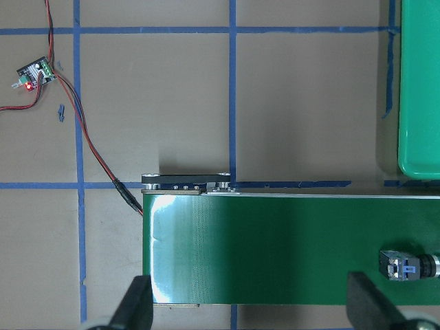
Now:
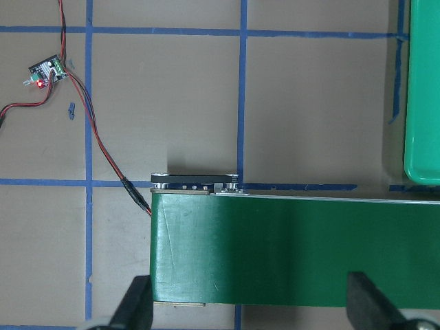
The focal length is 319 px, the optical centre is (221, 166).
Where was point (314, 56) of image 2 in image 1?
[305, 52]
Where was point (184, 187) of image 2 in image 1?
[175, 187]
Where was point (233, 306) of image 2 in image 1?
[229, 306]
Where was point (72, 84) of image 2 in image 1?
[61, 85]
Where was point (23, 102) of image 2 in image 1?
[12, 105]
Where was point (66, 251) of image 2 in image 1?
[59, 254]
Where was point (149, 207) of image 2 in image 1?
[141, 208]
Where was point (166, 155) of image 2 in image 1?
[158, 155]
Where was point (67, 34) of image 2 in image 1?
[55, 36]
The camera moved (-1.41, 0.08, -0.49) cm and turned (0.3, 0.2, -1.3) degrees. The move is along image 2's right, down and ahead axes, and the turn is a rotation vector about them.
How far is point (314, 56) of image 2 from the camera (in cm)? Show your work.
Same point in image 1: (305, 52)
Lens distortion: small
Without the rotation = (305, 52) rotated by (-0.3, -0.2, 1.3) degrees = (306, 56)
Disparity in x = 306 - 314 = -8 px, too small to triangulate
Estimated depth ~ 49.7 cm
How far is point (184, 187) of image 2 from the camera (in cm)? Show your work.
Same point in image 1: (175, 187)
Lens distortion: small
Without the rotation = (175, 187) rotated by (-0.3, -0.2, 1.3) degrees = (173, 188)
Disparity in x = 173 - 184 = -11 px
Pixels from centre = 173 - 221 = -48 px
Depth = (focal length * move right - pixels from centre * move ahead) / disparity = (319 * (-1.41) - (-48) * (-0.49)) / (-11) = (-449.79 - 23.52) / (-11) = -473.31 / (-11) = 43.0 cm
